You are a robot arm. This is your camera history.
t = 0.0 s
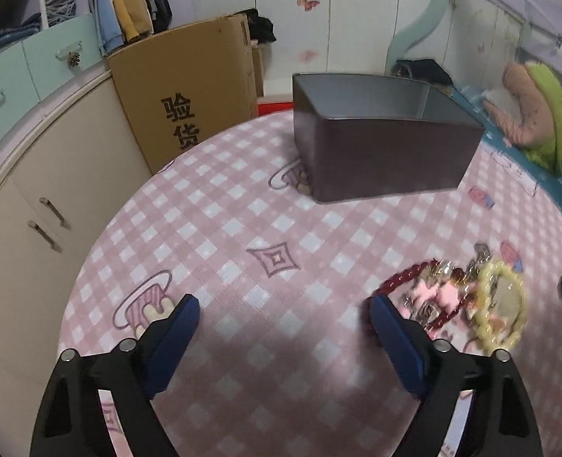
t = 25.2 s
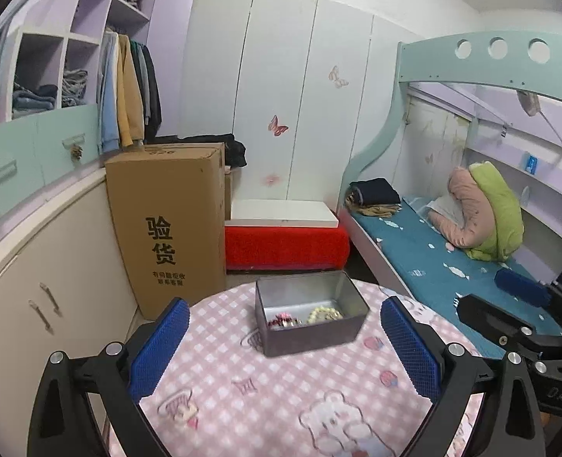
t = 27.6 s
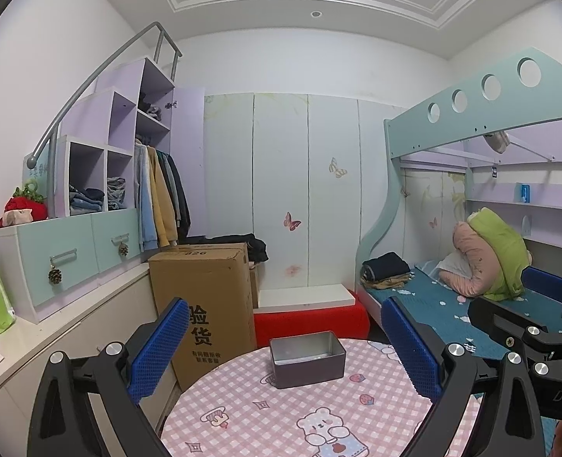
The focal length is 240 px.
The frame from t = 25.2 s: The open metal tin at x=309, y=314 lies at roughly 37.0 centimetres from the camera.
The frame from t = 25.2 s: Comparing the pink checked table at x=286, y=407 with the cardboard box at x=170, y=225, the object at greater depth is the cardboard box.
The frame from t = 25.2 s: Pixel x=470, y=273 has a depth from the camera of 97.1 centimetres.
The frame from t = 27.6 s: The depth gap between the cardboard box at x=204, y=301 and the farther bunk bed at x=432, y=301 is 21.1 centimetres.
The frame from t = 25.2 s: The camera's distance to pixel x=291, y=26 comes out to 108.8 centimetres.
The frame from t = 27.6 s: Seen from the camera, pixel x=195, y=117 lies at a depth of 152.4 centimetres.
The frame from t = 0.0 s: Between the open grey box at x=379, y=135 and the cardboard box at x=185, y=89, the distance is 72.7 centimetres.
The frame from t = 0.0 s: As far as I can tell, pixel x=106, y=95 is 54.9 centimetres from the camera.
